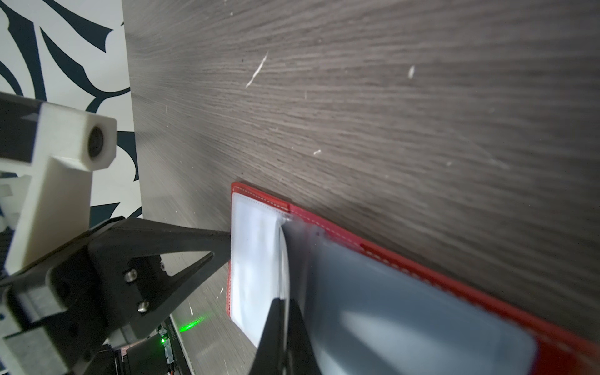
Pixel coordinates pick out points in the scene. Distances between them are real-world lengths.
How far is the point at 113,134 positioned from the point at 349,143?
0.481 ft

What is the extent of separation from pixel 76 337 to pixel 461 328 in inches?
6.54

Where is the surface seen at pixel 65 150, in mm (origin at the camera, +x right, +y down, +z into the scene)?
(-115, -19, 108)

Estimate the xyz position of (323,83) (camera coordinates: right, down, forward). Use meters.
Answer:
(0.014, -0.040, 0.085)

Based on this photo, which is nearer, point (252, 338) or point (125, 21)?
point (252, 338)

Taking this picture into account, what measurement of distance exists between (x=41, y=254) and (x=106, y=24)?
51.9 cm

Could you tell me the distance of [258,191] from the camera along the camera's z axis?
127 mm

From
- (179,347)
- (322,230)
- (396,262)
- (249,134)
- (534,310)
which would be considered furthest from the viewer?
(179,347)

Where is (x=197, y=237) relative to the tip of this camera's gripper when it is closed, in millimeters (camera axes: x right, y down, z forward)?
(-58, -20, 43)

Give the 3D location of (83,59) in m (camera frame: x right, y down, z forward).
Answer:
(-0.414, -0.245, 0.423)

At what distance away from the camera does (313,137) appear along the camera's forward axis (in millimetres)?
93

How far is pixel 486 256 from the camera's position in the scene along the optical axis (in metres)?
0.06

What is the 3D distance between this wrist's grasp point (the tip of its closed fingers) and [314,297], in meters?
0.01

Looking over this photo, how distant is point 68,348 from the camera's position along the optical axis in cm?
10.1

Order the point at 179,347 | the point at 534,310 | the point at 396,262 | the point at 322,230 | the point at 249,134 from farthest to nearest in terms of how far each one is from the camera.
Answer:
the point at 179,347 > the point at 249,134 > the point at 322,230 > the point at 396,262 > the point at 534,310

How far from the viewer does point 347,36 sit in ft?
0.25

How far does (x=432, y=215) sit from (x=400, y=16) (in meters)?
0.06

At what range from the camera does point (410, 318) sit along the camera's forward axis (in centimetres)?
7.1

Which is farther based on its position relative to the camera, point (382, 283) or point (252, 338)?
point (252, 338)

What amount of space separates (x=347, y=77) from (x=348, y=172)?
3.3cm

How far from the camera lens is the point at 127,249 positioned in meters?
0.12

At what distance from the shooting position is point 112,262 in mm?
118

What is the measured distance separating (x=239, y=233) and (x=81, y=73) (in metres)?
0.54

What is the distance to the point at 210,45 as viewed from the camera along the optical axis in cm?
14.9

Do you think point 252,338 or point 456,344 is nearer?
point 456,344

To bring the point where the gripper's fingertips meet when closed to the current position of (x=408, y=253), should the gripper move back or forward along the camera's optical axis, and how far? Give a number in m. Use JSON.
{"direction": "back", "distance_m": 0.023}

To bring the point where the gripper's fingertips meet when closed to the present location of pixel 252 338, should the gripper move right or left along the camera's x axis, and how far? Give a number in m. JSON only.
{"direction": "left", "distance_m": 0.024}
